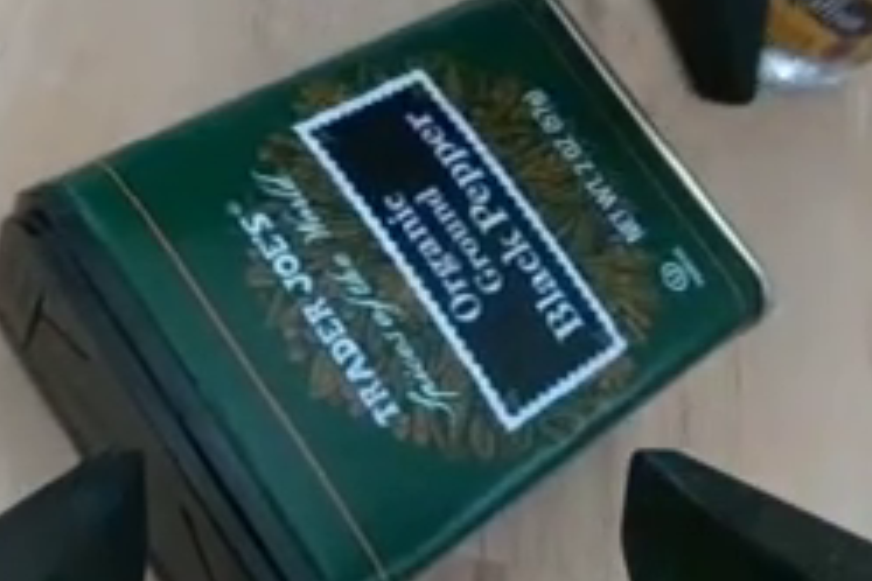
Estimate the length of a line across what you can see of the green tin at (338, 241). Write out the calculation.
Real size ~ 5.4 cm
Opposite edges: (243, 98), (509, 497)
Apparent size = sqrt((509 - 243)**2 + (497 - 98)**2) = 480 px
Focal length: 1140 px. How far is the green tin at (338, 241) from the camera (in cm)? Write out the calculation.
Distance from the camera = focal length * real size / apparent size = 1140 * 5.4 / 480 = 12.8 cm
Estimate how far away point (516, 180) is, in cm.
13.9
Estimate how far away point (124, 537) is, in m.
0.093
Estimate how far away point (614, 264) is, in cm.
13.9
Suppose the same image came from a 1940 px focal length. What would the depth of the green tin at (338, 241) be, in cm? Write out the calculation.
Distance from the camera = focal length * real size / apparent size = 1940 * 5.4 / 480 = 21.8 cm
